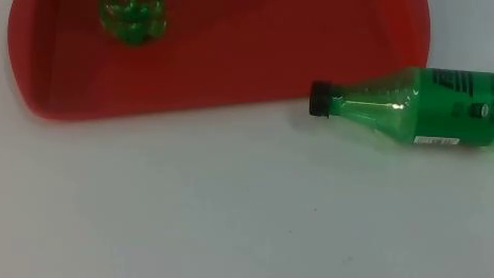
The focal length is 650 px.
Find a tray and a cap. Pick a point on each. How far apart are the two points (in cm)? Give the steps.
Tray: pixel (279, 11), depth ≈ 64.2 cm
Cap: pixel (321, 90), depth ≈ 51.6 cm
Gap across the image ≈ 10.1 cm
Depth gap = 64.2 - 51.6 = 12.6 cm
Distance = √(gap across the image² + depth gap²) = √(10.1² + 12.6²) = 16.1 cm
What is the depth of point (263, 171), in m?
0.51
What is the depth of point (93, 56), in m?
0.60
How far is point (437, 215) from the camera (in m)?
0.48
